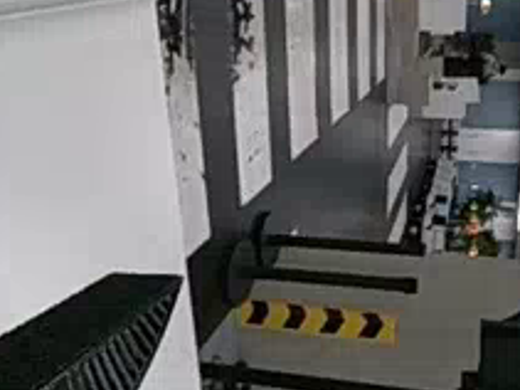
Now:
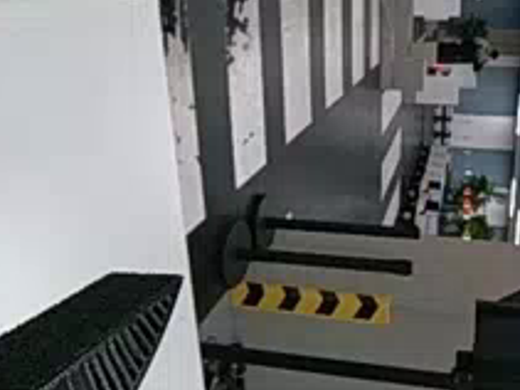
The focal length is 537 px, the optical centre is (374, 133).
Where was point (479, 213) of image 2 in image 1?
[486, 227]
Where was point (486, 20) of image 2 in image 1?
[493, 35]
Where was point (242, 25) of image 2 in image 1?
[248, 44]
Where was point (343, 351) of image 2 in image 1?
[349, 370]
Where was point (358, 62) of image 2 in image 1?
[364, 78]
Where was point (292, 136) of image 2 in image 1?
[297, 153]
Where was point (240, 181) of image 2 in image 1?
[245, 198]
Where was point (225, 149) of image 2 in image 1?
[230, 166]
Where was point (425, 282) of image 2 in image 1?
[430, 300]
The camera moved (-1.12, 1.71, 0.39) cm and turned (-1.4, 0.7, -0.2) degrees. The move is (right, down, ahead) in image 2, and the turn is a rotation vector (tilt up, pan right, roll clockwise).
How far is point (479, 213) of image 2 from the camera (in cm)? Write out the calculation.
In image 1: (486, 227)
Lens distortion: small
Without the rotation = (486, 227) rotated by (1.4, -0.7, 0.2) degrees = (478, 214)
Parallax in x = 478 − 479 = -1 px, too small to triangulate
Depth by eye ≈ 1099.9 cm
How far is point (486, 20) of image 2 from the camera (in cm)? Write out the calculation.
In image 1: (493, 35)
Lens distortion: small
Without the rotation = (493, 35) rotated by (1.4, -0.7, 0.2) degrees = (487, 22)
Parallax in y = 22 − 20 = 2 px, too small to triangulate
Depth by eye ≈ 1327.2 cm
